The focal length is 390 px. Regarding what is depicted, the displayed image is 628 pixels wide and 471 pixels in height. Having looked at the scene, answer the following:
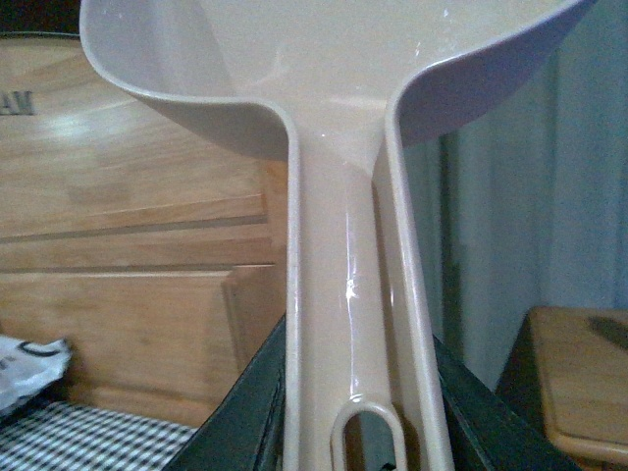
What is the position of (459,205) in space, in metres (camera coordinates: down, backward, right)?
(-0.065, -0.713, 0.266)

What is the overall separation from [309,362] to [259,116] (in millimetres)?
67

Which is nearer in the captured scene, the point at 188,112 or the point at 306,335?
the point at 306,335

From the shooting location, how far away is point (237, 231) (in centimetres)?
50.2

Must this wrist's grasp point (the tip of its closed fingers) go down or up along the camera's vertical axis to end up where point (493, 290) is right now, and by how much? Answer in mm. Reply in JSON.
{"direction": "down", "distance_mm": 76}

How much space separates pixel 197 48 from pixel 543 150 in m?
0.662

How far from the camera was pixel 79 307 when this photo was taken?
0.642 metres

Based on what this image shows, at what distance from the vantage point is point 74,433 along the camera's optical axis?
596 millimetres

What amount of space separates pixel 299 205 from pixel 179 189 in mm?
469

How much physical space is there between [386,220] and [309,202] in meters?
0.021

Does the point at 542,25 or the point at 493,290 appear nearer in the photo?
the point at 542,25

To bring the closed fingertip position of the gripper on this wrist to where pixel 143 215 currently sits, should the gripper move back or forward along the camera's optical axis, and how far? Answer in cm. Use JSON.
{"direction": "forward", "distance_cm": 45.8}

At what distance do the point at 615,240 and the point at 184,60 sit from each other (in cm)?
76.4

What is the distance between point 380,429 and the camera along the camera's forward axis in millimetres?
80

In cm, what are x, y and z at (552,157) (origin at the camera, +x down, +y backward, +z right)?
(-14.6, -67.9, 41.8)

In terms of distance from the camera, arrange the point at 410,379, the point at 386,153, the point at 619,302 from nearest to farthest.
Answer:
the point at 410,379, the point at 386,153, the point at 619,302

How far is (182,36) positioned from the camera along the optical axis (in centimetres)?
20.4

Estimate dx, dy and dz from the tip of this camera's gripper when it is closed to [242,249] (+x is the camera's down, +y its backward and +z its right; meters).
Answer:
(-0.010, -0.405, -0.100)

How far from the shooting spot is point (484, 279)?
2.426 ft

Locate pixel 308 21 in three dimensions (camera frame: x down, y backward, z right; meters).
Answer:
(-0.110, -0.195, -0.003)

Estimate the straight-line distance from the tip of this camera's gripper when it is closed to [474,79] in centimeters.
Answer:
7.3

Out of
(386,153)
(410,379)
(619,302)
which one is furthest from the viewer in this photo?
(619,302)

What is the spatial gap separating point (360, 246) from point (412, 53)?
0.121m

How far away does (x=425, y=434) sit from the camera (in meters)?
0.067

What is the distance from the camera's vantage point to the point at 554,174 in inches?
26.89

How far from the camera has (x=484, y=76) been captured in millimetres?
105

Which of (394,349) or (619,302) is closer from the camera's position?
(394,349)
